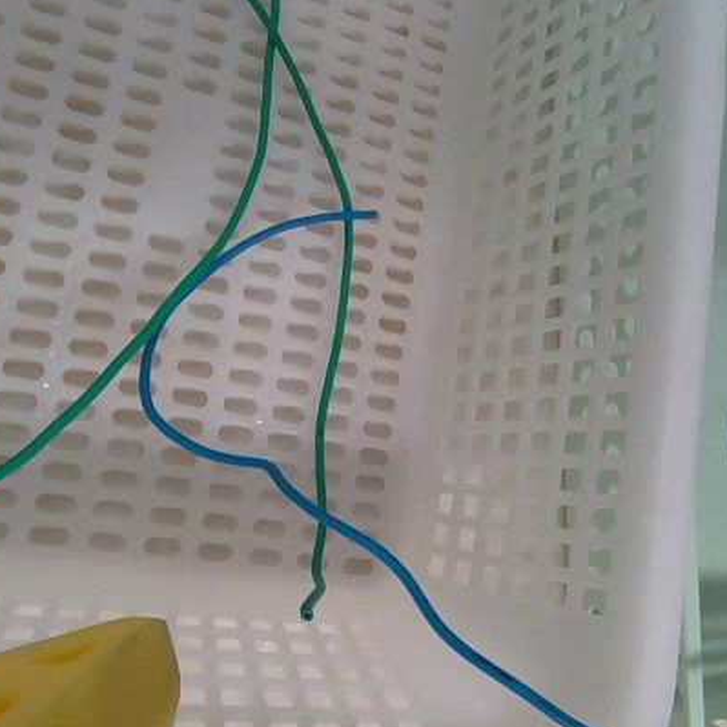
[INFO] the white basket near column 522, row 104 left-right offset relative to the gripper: right 1.9 centimetres
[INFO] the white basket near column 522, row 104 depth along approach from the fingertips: 19.9 centimetres
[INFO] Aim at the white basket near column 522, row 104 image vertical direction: up
